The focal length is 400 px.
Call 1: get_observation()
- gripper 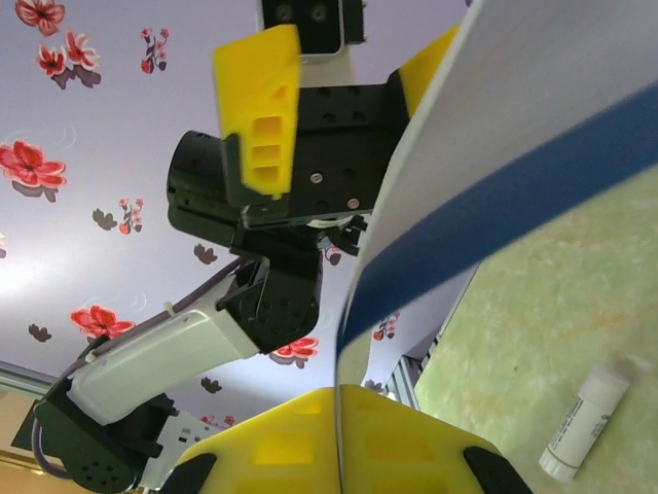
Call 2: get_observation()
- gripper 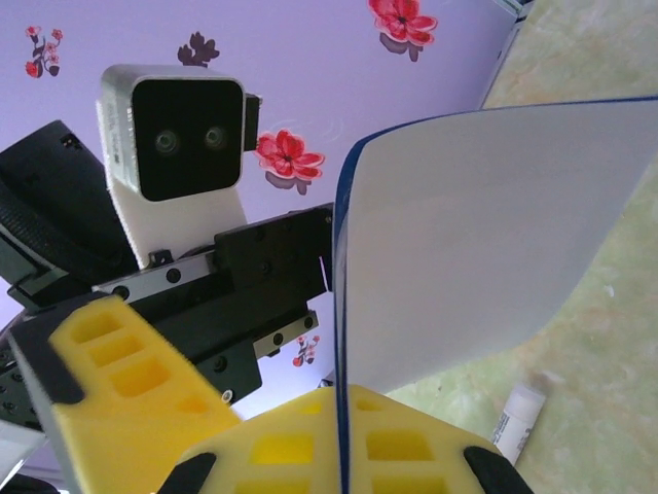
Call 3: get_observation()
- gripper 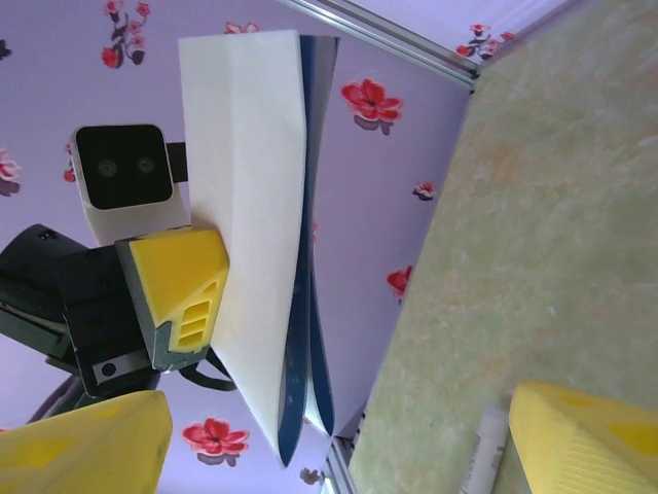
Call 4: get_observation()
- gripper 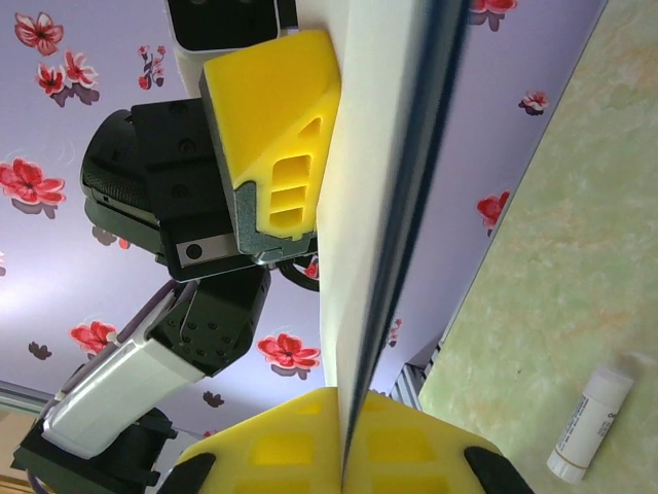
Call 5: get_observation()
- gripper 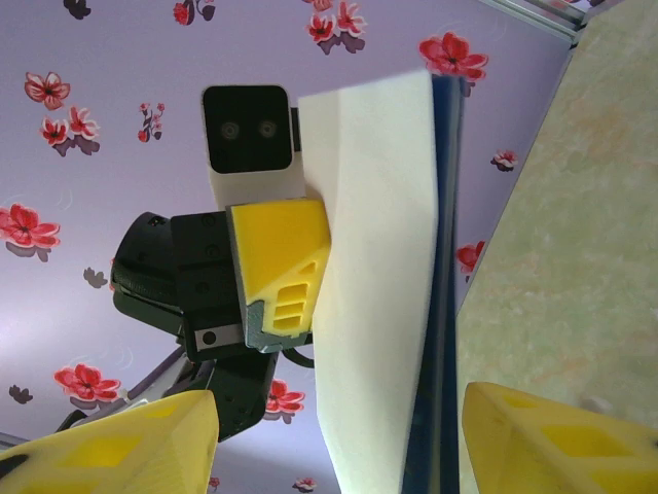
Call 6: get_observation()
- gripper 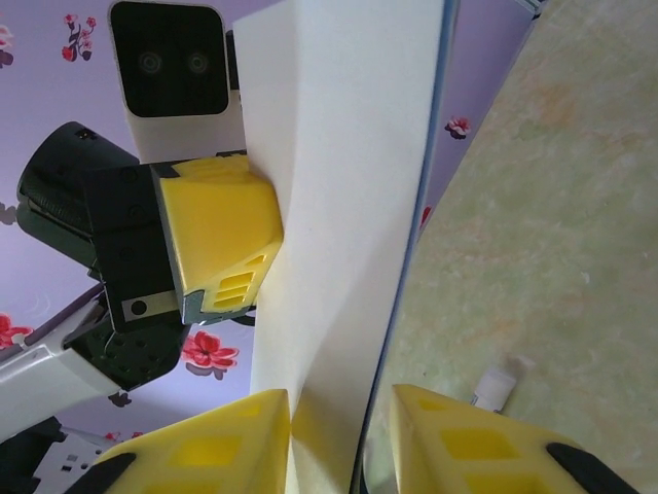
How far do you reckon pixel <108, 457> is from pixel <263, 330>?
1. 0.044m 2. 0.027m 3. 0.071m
3. 0.071m
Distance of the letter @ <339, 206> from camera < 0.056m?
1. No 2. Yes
1. No
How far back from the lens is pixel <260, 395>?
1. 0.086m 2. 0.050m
1. 0.086m
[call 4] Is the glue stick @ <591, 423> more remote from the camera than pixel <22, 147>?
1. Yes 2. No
2. No
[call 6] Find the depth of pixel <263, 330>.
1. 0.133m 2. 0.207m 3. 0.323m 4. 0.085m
1. 0.133m
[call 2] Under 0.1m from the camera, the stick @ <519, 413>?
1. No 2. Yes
1. No
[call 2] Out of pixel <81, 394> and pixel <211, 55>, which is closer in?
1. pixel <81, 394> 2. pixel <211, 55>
1. pixel <81, 394>
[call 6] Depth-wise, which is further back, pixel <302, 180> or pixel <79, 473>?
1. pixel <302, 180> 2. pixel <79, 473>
2. pixel <79, 473>
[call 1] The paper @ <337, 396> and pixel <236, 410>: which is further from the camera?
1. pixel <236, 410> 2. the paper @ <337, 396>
1. pixel <236, 410>
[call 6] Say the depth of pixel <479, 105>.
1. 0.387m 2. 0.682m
2. 0.682m
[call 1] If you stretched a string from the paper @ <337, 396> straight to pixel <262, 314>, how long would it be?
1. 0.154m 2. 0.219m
2. 0.219m
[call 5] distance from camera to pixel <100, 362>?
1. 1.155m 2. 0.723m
2. 0.723m
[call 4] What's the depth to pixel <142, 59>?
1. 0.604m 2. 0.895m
1. 0.604m
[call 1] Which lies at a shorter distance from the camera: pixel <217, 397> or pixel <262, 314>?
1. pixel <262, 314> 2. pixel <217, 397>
1. pixel <262, 314>
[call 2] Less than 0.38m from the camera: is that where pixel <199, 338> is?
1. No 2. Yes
2. Yes
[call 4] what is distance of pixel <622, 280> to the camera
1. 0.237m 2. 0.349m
2. 0.349m
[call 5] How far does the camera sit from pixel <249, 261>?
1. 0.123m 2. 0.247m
1. 0.123m
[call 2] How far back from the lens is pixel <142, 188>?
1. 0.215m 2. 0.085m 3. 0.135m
3. 0.135m
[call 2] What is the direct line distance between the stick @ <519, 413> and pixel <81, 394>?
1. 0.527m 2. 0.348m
2. 0.348m
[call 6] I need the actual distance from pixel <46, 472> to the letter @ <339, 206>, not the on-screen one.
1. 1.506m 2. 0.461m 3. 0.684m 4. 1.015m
2. 0.461m
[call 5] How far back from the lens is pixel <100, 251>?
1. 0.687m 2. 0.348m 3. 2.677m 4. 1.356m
1. 0.687m
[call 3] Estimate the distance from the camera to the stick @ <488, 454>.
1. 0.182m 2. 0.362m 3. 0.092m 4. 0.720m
2. 0.362m
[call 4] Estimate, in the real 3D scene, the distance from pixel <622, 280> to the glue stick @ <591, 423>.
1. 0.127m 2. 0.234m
1. 0.127m
